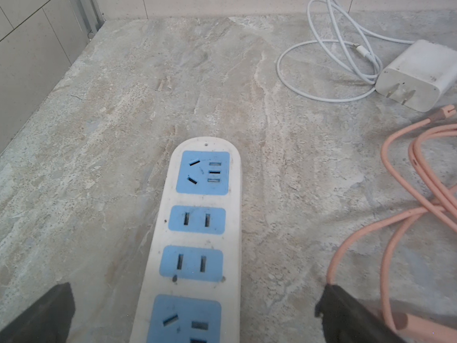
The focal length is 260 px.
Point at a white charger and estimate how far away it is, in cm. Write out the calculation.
Location: (428, 67)
Endpoints: (396, 101), (445, 46)
Span in pixels = sqrt((445 - 396)^2 + (101 - 46)^2) = 74 px
True span ≈ 6.3 cm
Distance = focal length * true span / span in pixels = 260 * 6.3 / 74 = 22.1 cm
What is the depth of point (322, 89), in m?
0.262
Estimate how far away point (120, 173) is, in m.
0.227
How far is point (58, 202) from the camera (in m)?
0.216
